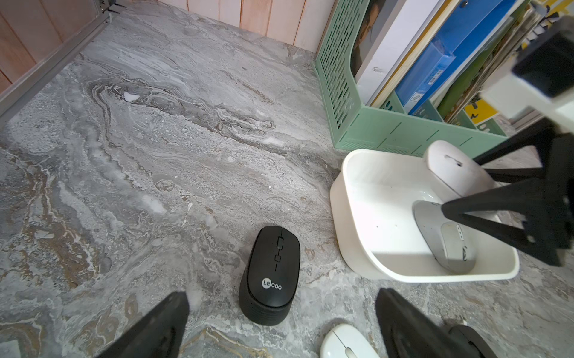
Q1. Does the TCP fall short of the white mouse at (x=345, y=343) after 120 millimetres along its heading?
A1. no

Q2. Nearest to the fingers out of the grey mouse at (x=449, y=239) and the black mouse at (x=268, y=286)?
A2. the black mouse

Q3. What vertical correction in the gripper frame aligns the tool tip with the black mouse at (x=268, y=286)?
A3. down: 85 millimetres

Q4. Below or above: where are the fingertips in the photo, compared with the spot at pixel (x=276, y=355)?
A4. above

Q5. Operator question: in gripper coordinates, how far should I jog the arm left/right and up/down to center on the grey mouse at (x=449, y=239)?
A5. right: 236 millimetres and down: 105 millimetres

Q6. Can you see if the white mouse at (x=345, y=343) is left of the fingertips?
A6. no

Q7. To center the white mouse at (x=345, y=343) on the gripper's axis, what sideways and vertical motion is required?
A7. right: 64 millimetres and down: 139 millimetres

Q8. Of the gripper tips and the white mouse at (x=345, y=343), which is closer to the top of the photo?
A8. the gripper tips

